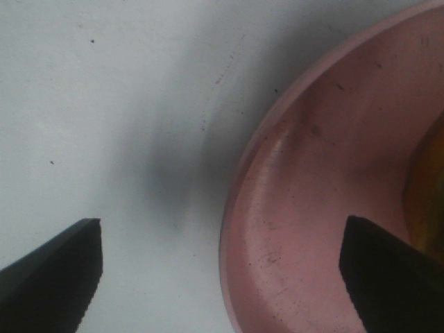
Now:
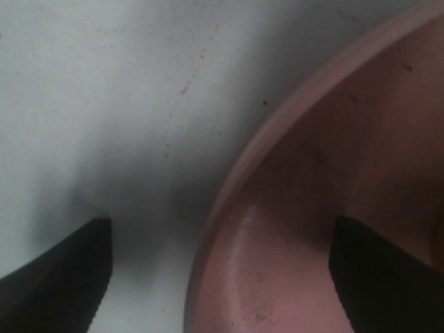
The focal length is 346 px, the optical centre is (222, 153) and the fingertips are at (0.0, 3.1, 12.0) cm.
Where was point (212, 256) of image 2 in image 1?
[236, 206]
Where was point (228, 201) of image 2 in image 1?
[249, 163]
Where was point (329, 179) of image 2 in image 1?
[325, 148]
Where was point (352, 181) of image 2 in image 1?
[343, 150]
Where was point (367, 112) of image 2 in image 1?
[352, 99]
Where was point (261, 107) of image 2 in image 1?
[273, 94]
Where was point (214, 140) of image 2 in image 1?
[238, 118]
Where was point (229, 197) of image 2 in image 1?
[249, 160]
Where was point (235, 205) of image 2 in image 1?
[254, 166]
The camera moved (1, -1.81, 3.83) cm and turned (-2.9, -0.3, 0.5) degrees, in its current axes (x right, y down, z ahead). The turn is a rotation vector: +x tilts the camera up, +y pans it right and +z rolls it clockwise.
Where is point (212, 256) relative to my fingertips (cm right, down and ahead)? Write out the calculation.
Same point in image 1: (236, 206)
Lens distortion: small
Without the rotation = (236, 206) rotated by (2.9, 0.3, -0.5) degrees = (238, 188)
Parallax in y = 188 − 256 = -68 px
Pixels from centre = 188 − 153 = 35 px
Depth = (focal length × move down − pixels from centre × move ahead) / parallax = (346 × (-1.81) − 35 × 3.83) / (-68) = (-626.26 − 134.05) / (-68) = -760.31 / (-68) = 11.2 cm
Right of the camera = (x − centre x) × depth / focal length = (212 − 222) × 11.2 / 346 = -0.3 cm
Down from the camera = (y − centre y) × depth / focal length = (256 − 153) × 11.2 / 346 = 3.3 cm
Offset = (right, down, depth) − fingertips = (-0.3, 3.3, 11.2) − (0.0, 3.1, 12.0) = (-0.3, 0.2, -0.8) cm
Between the fingers? yes
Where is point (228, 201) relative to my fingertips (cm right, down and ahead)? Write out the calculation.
Same point in image 1: (249, 163)
Lens distortion: small
Without the rotation = (249, 163) rotated by (2.9, 0.3, -0.5) degrees = (251, 145)
Parallax in y = 145 − 201 = -56 px
Pixels from centre = 145 − 153 = -8 px
Depth = (focal length × move down − pixels from centre × move ahead) / parallax = (346 × (-1.81) − (-8) × 3.83) / (-56) = (-626.26 − (-30.64)) / (-56) = -595.62 / (-56) = 10.6 cm
Right of the camera = (x − centre x) × depth / focal length = (228 − 222) × 10.6 / 346 = 0.2 cm
Down from the camera = (y − centre y) × depth / focal length = (201 − 153) × 10.6 / 346 = 1.5 cm
Offset = (right, down, depth) − fingertips = (0.2, 1.5, 10.6) − (0.0, 3.1, 12.0) = (0.2, -1.6, -1.4) cm
Between the fingers? no
